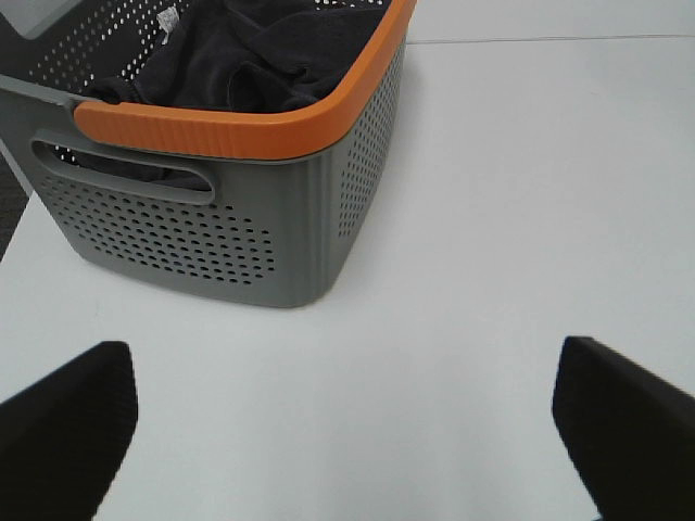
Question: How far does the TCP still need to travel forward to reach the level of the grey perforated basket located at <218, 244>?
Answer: roughly 23.9 cm

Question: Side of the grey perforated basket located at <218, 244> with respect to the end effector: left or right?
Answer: left

